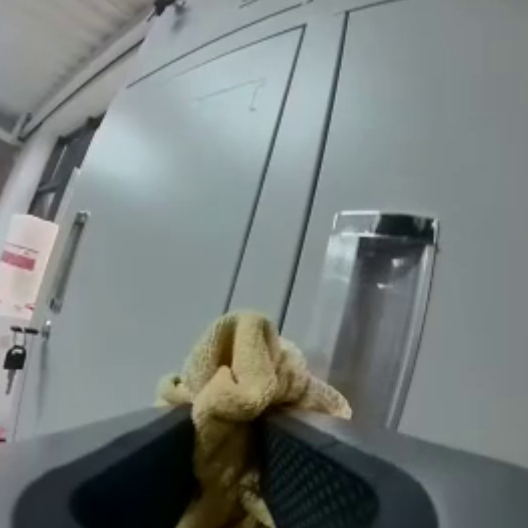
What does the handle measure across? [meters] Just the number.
0.042
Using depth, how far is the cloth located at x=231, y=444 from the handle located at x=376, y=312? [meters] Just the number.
0.074
